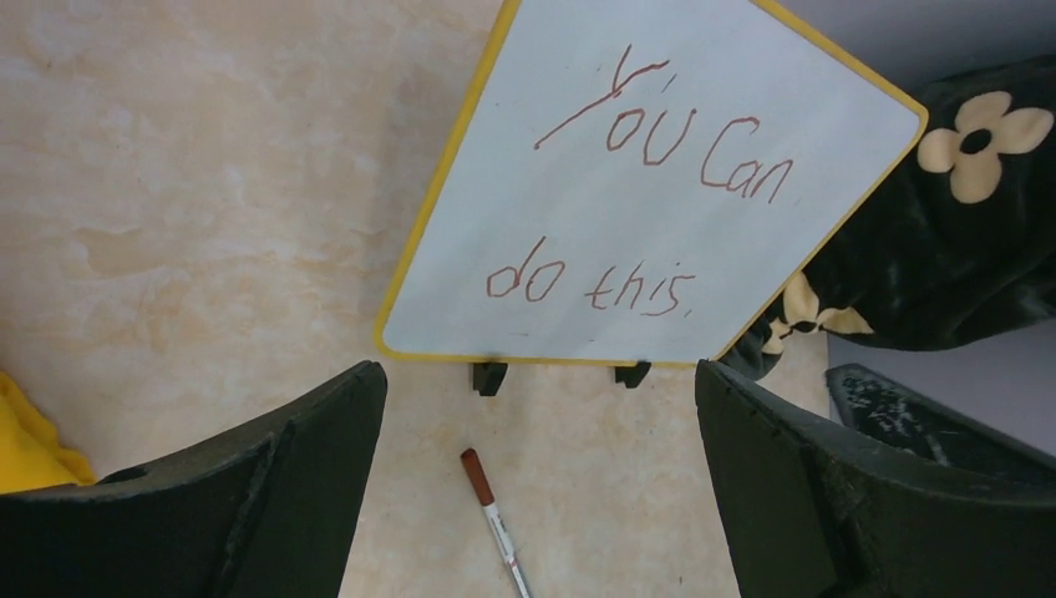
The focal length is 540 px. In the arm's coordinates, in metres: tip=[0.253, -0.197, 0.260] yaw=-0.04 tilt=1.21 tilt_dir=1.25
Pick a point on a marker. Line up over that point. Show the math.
Marker: at (492, 517)
Going straight down, the gripper lands at: (305, 406)
Offset right in the image ≈ 0.140 m
Offset up in the image ≈ -0.075 m
Image right, in the arm's axes = (cos(yaw), sin(yaw)) = (cos(-0.04), sin(-0.04)) = (0.999, -0.040)
Image up, in the arm's axes = (-sin(yaw), cos(yaw)) = (0.040, 0.999)
Move = offset right · image right + offset up · image up = 0.140 · (0.999, -0.040) + (-0.075) · (0.040, 0.999) = (0.137, -0.081) m
New position = tip + move = (0.253, -0.197) + (0.137, -0.081) = (0.390, -0.278) m
Length of the move = √(0.137² + (-0.081)²) = 0.159 m
Lined up already (within 0.02 m)? 0.159 ≥ 0.02, so no
